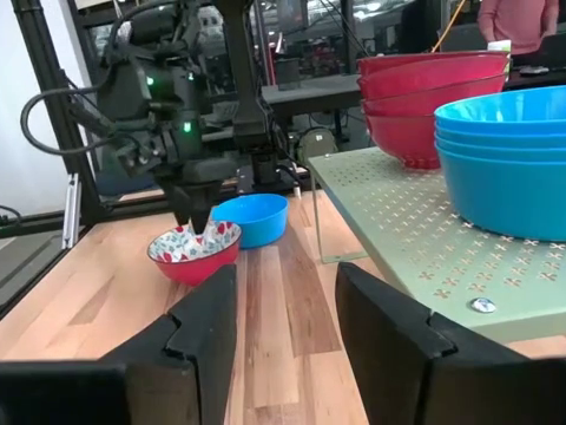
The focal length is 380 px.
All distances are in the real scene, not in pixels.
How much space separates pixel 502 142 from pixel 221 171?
0.297m

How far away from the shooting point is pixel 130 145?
0.390 m

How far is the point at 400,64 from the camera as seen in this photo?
11.93 inches

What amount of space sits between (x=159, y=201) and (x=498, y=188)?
0.720 m

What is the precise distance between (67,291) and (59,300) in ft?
0.077

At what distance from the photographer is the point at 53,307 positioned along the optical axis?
47.5 centimetres

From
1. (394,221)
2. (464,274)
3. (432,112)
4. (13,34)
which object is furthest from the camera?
(13,34)

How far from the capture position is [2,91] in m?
2.884

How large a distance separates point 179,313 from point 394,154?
0.298 metres

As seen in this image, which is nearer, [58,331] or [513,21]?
[58,331]

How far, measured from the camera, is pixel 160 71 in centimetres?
39.3

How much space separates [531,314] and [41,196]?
3.791m

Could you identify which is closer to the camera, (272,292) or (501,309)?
(501,309)

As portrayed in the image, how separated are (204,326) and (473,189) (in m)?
0.188

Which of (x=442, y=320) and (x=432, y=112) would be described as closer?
(x=442, y=320)

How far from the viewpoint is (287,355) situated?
1.133 feet

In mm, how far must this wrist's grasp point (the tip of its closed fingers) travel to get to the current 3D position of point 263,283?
363

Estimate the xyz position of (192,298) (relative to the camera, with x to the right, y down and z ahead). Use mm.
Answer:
(-19, 18, 79)

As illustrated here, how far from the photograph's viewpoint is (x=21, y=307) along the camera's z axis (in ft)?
1.589

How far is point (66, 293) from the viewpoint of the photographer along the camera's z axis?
19.99 inches

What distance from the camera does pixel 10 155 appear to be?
9.676 feet

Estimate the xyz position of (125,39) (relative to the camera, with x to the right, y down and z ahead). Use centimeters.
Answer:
(-16.4, -18.0, 38.3)

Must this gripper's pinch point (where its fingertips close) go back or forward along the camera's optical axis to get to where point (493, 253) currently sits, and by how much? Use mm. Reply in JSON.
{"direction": "forward", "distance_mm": 92}

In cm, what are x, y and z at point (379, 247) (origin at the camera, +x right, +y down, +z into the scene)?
(5.5, 2.0, 22.5)

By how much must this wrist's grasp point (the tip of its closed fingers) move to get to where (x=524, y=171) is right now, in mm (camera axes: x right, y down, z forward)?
(110, -38, 76)

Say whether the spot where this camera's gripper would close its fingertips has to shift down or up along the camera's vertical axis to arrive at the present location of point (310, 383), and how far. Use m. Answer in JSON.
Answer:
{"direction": "down", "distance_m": 0.120}

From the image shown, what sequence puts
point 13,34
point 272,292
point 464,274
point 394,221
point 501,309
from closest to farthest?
point 501,309, point 464,274, point 394,221, point 272,292, point 13,34
